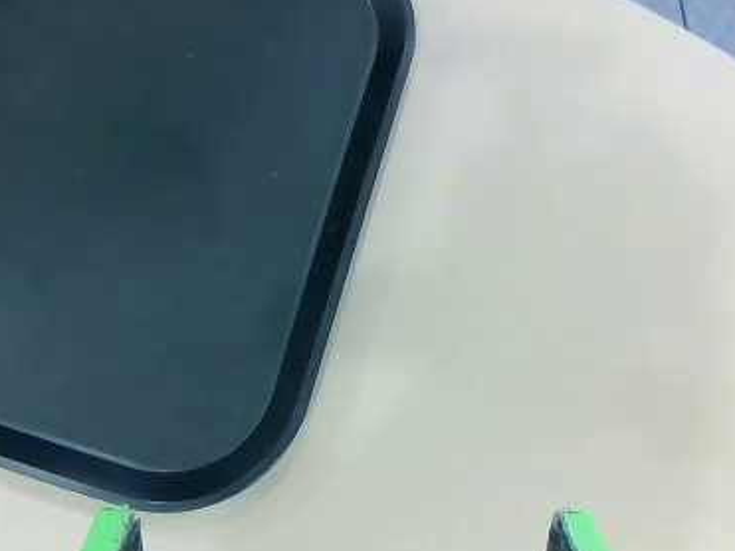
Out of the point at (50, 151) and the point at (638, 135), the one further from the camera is the point at (638, 135).
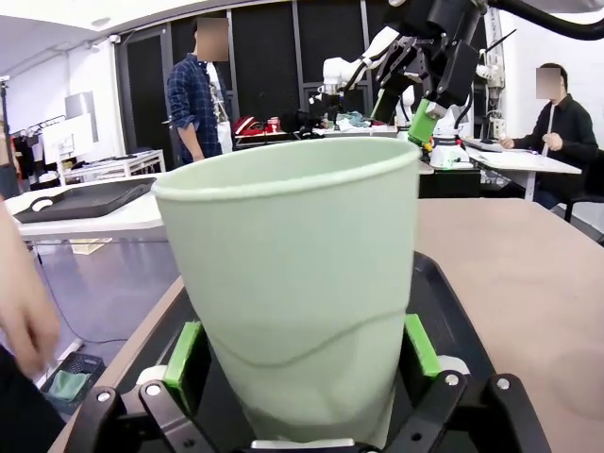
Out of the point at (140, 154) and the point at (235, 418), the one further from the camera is the point at (140, 154).
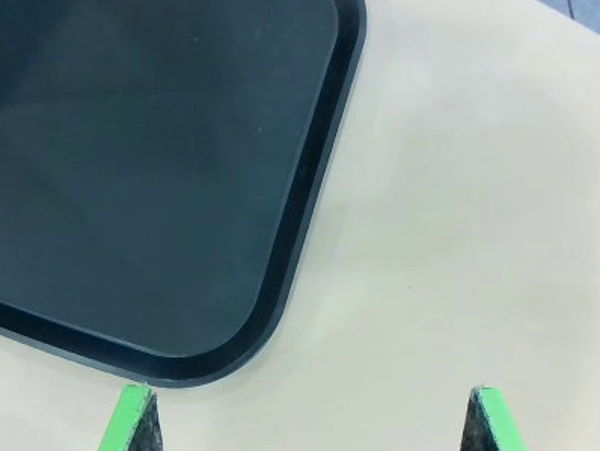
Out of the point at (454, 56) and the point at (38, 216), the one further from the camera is the point at (454, 56).
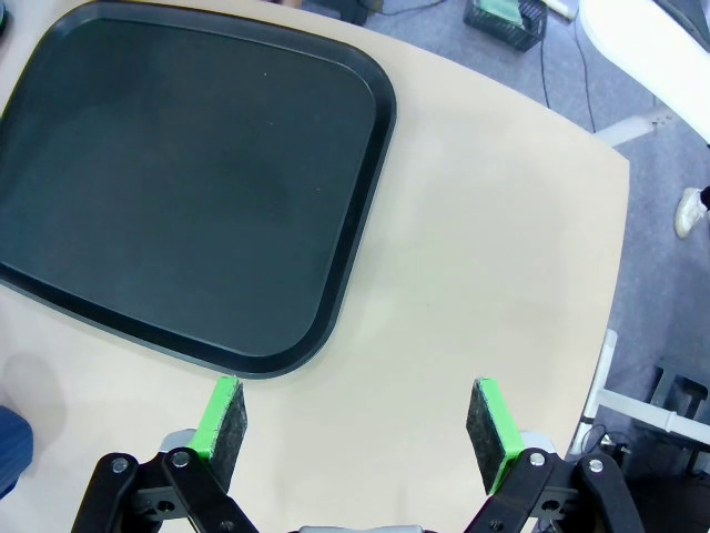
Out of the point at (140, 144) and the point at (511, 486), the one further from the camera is the point at (140, 144).
